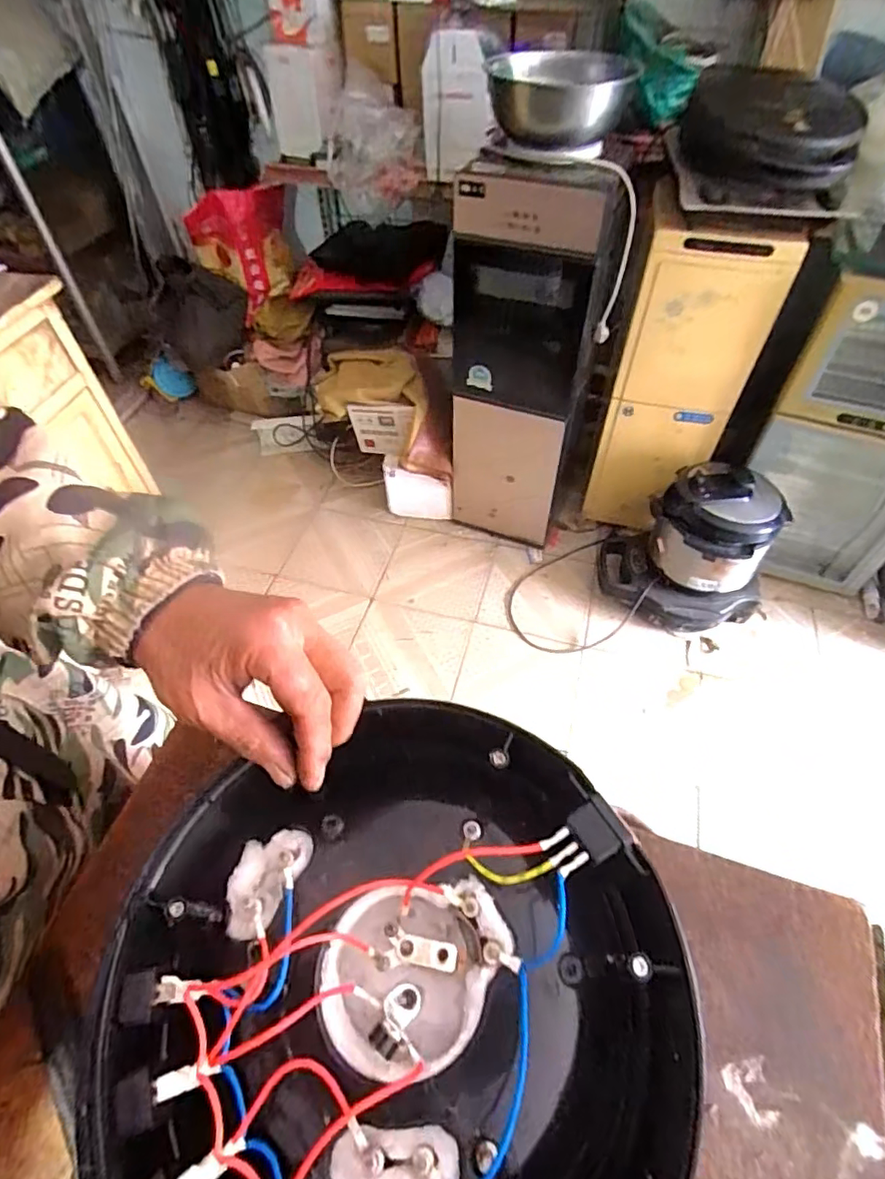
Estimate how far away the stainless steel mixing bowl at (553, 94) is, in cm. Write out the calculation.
Endpoints: (487, 78), (638, 78)
Actual span ≈ 24.0 cm
Apparent span = 638 − 487 = 151 px
Focal length ≈ 570 px
Depth = focal length × actual span / apparent span = 570 × 24.0 / 151 = 90.6 cm
